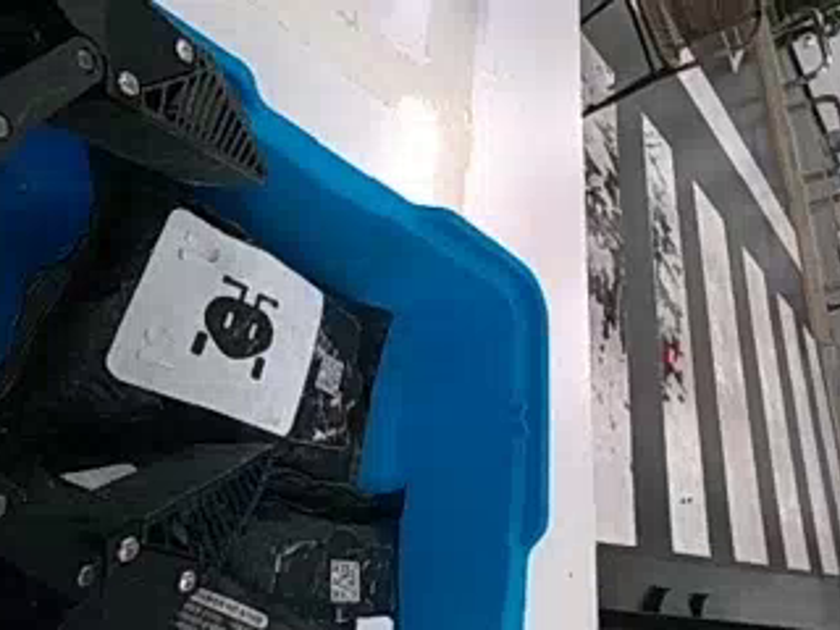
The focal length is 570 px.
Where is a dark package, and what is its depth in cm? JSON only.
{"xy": [185, 347], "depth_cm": 16.4}
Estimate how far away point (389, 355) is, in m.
0.282
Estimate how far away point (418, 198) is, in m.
0.343
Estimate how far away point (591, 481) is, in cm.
41.6
